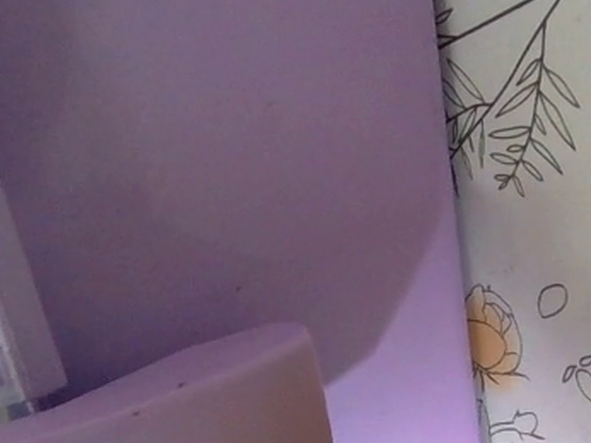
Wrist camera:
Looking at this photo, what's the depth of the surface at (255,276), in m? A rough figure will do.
roughly 0.10 m
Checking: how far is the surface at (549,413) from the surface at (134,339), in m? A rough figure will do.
roughly 0.07 m
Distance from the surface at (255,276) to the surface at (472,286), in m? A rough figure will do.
roughly 0.04 m
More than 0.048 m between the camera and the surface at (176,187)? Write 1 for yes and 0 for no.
1
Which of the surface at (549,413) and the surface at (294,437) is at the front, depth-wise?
the surface at (294,437)
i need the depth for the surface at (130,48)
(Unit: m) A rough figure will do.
roughly 0.08 m
